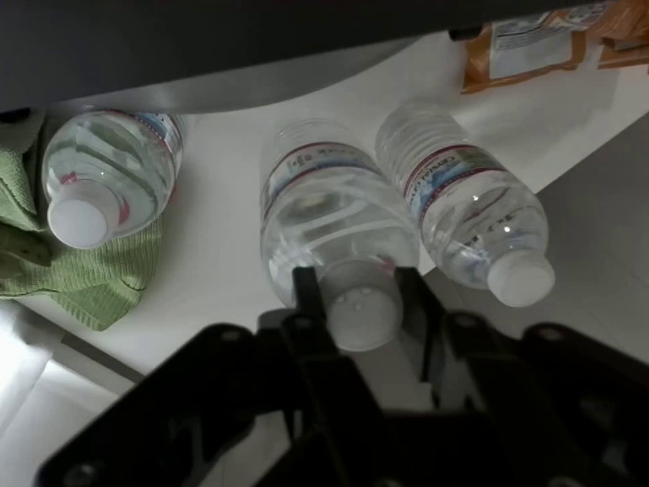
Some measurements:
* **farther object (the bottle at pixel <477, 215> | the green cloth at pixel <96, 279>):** the green cloth
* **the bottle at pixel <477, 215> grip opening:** 57 mm
